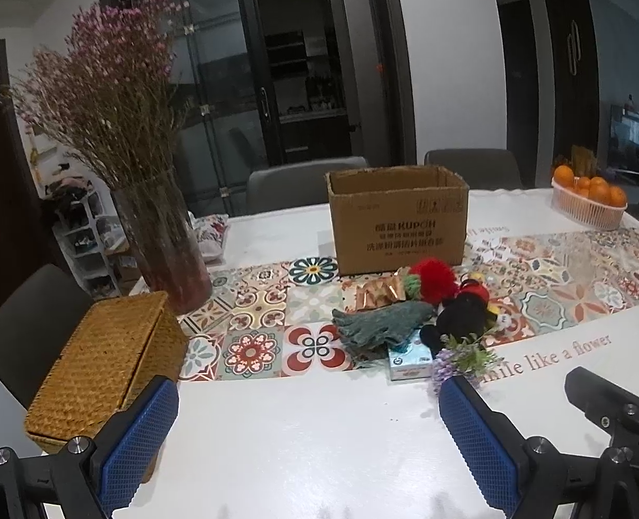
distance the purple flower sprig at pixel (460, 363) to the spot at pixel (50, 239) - 2.09 metres.
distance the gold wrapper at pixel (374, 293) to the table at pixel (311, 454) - 0.25 metres.
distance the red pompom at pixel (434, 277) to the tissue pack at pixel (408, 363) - 0.14 metres.
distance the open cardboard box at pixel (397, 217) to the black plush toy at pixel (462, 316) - 0.20 metres.
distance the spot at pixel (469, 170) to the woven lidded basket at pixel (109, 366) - 1.05 metres.
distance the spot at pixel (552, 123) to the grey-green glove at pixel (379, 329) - 3.14 metres.
